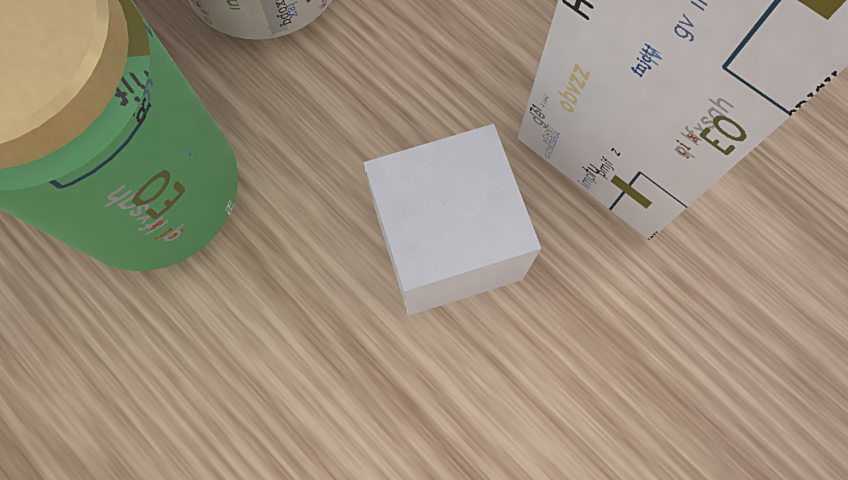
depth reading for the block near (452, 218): 21.8 cm
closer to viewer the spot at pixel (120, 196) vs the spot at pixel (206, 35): the spot at pixel (120, 196)
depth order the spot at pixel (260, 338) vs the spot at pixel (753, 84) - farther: the spot at pixel (260, 338)
